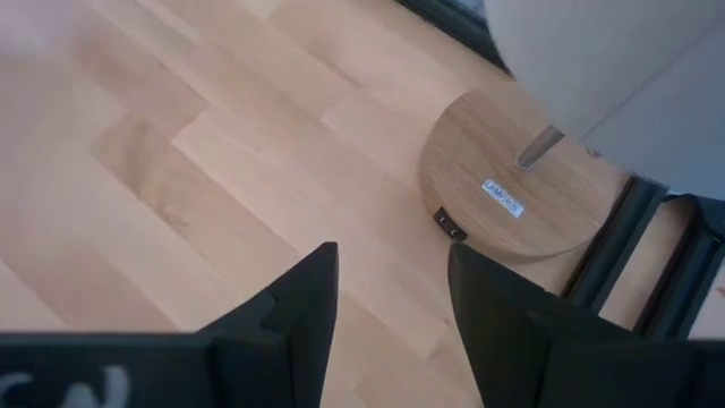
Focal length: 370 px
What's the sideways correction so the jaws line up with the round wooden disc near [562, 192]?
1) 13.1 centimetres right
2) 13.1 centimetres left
1) 13.1 centimetres right

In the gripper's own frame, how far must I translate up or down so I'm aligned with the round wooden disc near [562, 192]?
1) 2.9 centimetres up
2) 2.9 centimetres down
2) 2.9 centimetres down

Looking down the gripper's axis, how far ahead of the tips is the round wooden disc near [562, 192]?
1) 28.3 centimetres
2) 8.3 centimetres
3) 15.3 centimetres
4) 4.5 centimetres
3) 15.3 centimetres

